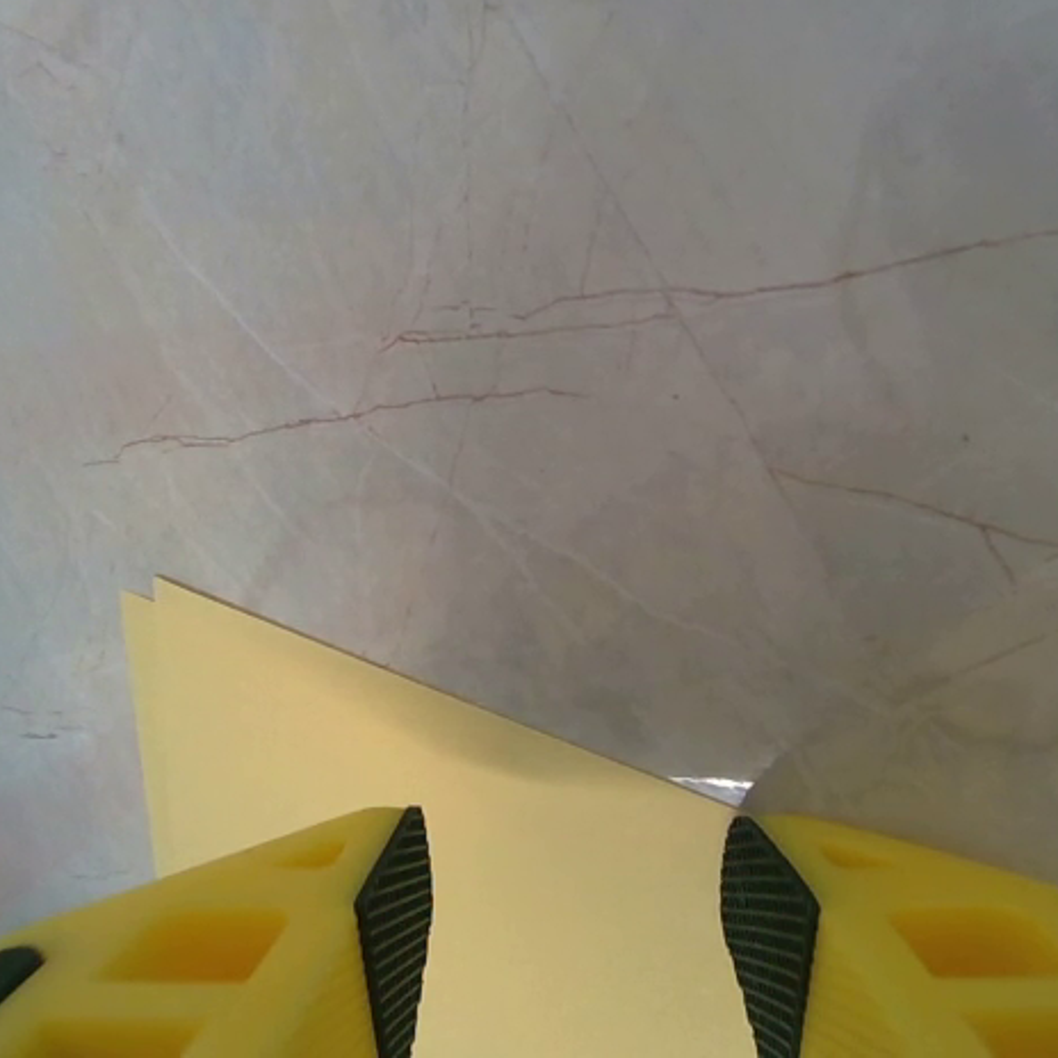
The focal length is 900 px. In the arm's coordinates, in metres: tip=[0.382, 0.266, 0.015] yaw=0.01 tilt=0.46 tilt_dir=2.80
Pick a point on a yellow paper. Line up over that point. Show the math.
Yellow paper: at (578, 938)
Spot straight below the gripper: (606, 821)
Error right in the picture ≈ -0.004 m
Error up in the picture ≈ -0.018 m
Picture right, in the arm's axes = (cos(yaw), sin(yaw)) = (cos(0.01), sin(0.01)) = (1.000, 0.010)
Picture up, in the arm's axes = (-sin(yaw), cos(yaw)) = (-0.010, 1.000)
Move = error right × picture right + error up × picture up = -0.004 × (1.000, 0.010) + (-0.018) × (-0.010, 1.000) = (-0.004, -0.018) m
Target = tip + move = (0.382, 0.266) + (-0.004, -0.018) = (0.378, 0.248) m
Distance to move = √((-0.004)² + (-0.018)²) = 0.018 m
Lined up before the move (within 0.02 m)? 0.018 < 0.02, so yes
